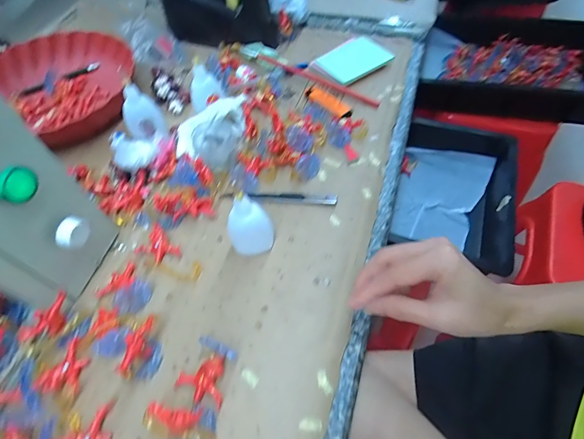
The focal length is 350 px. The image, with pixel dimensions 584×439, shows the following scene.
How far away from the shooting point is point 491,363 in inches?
15.39

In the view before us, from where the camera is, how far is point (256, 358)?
32.4 centimetres

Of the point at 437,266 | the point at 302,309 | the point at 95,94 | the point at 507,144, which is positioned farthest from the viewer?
the point at 507,144

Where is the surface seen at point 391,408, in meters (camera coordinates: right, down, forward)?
(0.108, 0.206, 0.382)

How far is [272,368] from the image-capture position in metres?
0.319

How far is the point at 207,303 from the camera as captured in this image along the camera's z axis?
357mm

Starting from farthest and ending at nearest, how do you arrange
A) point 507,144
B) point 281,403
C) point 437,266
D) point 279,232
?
point 507,144 → point 279,232 → point 281,403 → point 437,266

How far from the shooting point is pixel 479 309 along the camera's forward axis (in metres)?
0.272

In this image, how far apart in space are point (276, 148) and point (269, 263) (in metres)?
0.157

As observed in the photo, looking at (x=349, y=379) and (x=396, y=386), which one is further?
(x=396, y=386)

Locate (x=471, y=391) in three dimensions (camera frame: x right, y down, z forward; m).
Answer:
(0.200, 0.192, 0.391)

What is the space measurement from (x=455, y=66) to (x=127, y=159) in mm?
903

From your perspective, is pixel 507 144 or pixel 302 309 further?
pixel 507 144

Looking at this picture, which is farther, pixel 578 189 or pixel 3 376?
pixel 578 189

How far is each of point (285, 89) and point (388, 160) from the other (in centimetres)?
20.7

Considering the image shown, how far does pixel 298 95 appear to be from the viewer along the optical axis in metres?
0.530

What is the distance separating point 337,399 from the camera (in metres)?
0.309

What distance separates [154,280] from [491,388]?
387 mm

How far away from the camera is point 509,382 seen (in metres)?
0.383

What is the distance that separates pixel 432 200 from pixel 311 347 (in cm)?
49.8

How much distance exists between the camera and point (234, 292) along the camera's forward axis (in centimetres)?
36.1

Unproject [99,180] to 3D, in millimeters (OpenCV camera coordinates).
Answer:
(-244, -49, 443)

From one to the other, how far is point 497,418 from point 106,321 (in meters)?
0.419
